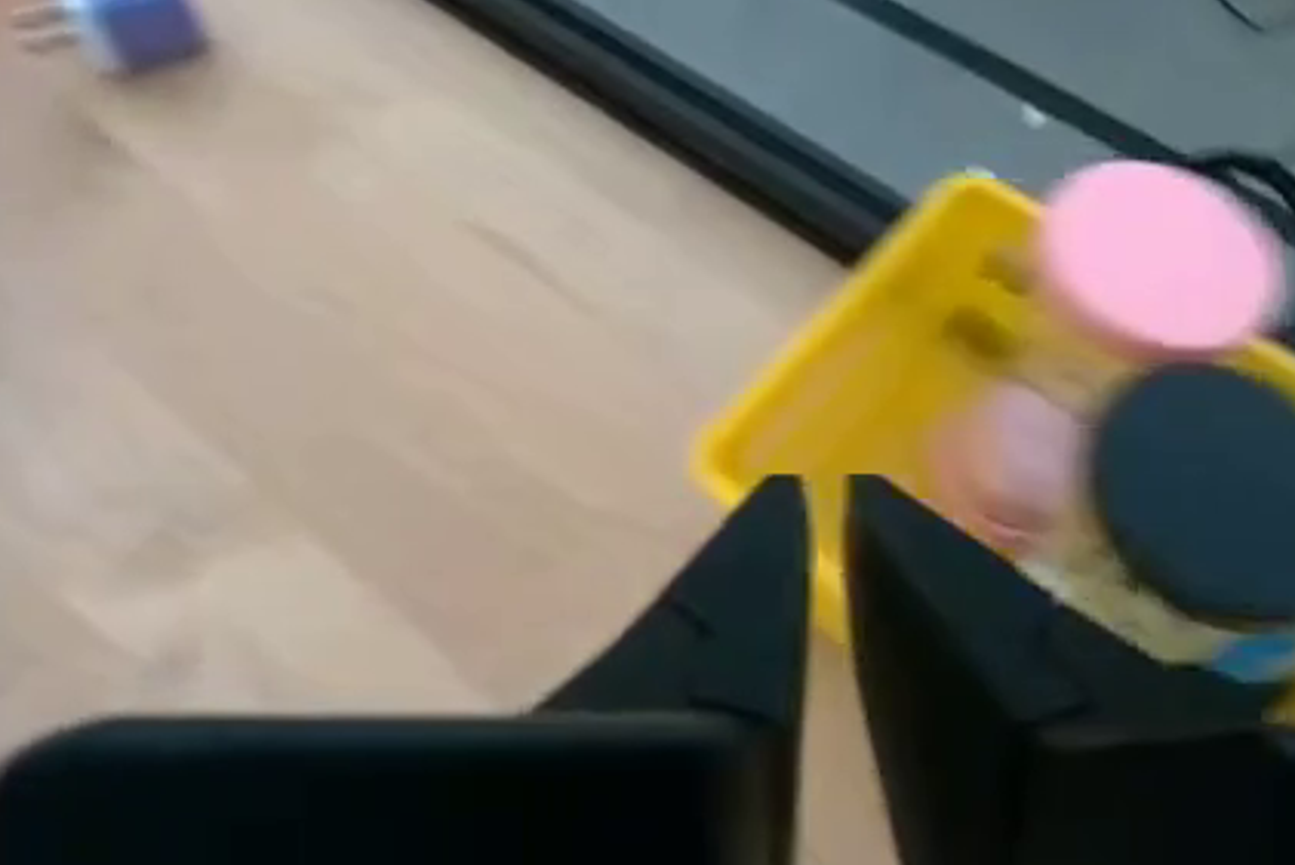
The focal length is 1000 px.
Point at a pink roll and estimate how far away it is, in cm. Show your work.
Position in the image: (1155, 260)
Opposite edges: (1041, 257), (1284, 257)
Span in pixels = 1284 − 1041 = 243 px
Physical span ≈ 4.7 cm
Depth = focal length × physical span / span in pixels = 1000 × 4.7 / 243 = 19.3 cm
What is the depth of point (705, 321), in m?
0.291
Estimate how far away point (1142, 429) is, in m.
0.156
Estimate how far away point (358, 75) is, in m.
0.336
